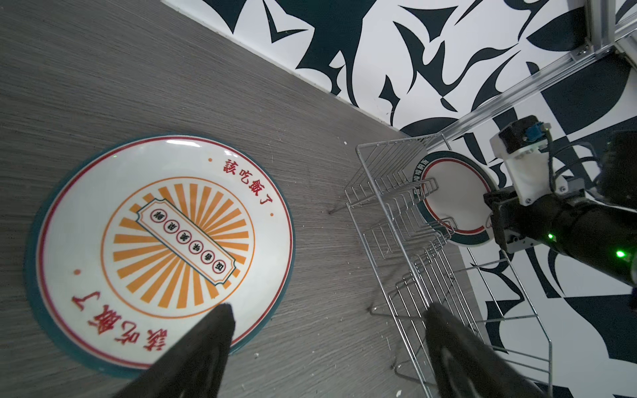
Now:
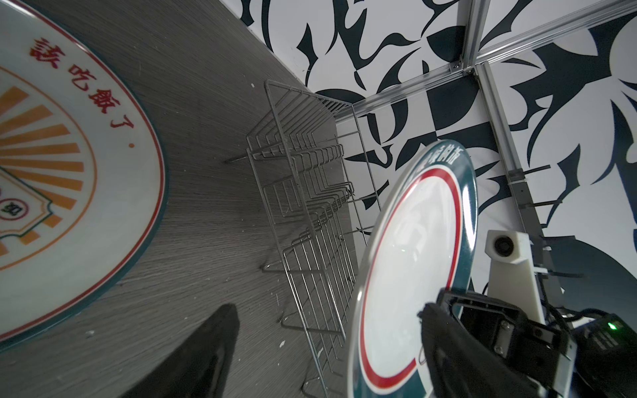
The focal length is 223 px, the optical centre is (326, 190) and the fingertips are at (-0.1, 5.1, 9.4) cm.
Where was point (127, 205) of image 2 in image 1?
[271, 258]
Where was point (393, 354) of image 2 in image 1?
out of view
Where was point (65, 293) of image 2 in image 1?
[245, 323]
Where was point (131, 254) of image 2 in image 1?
[277, 294]
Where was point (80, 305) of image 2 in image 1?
[253, 332]
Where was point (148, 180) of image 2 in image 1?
[282, 238]
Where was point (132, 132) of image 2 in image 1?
[272, 205]
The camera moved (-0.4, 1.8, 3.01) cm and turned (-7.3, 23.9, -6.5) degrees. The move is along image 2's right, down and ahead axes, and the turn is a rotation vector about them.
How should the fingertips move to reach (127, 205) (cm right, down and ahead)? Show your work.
Match in image 1: (271, 258)
Lens distortion: small
Corrected for the turn = (271, 258) rotated by (7.3, -23.9, 6.5) degrees = (150, 226)
Parallax in x = 150 - 127 = 23 px
Pixels from centre = 150 - 326 = -176 px
Depth = (focal length * move right - pixels from centre * move ahead) / parallax = (223 * (-0.4) - (-176) * 3.01) / 23 = (-89.2 - (-529.76)) / 23 = 440.56 / 23 = 19.2 cm
Right of the camera ~ -17.3 cm
Down from the camera ~ 1.2 cm
Offset = (right, down, depth) - fingertips = (-17.3, 1.2, 19.2) - (-0.1, 5.1, 9.4) = (-17.2, -3.9, 9.8) cm
Would the fingertips close on that exact spot? no
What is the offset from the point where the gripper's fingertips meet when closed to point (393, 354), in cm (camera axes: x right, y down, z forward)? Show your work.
Match in image 1: out of view, so can't triangulate
Estimated depth ~ 14.9 cm
Right of the camera ~ 4.5 cm
Down from the camera ~ 10.3 cm
Offset = (right, down, depth) - fingertips = (4.5, 10.3, 14.9) - (-0.1, 5.1, 9.4) = (4.6, 5.2, 5.5) cm
Would the fingertips close on that exact spot? no
